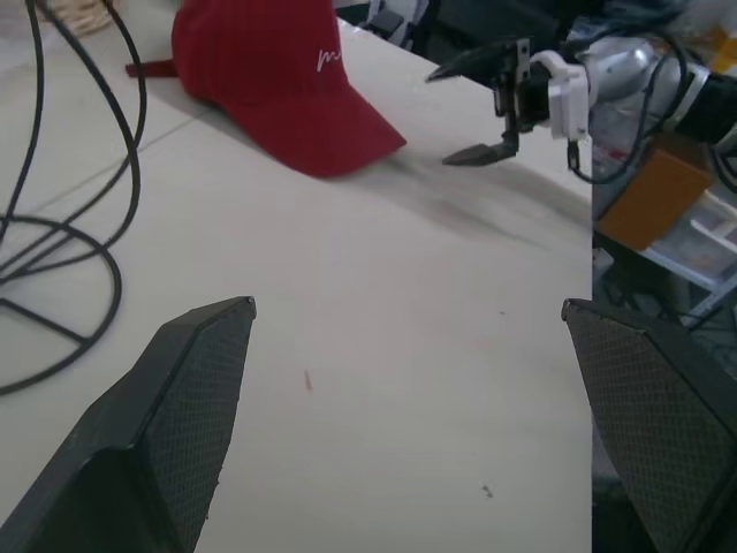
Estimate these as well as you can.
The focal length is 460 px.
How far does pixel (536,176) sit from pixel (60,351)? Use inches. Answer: Somewhere around 19 inches.
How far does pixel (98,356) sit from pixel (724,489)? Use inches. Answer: Somewhere around 10 inches.
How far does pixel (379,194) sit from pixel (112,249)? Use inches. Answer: Somewhere around 9 inches.
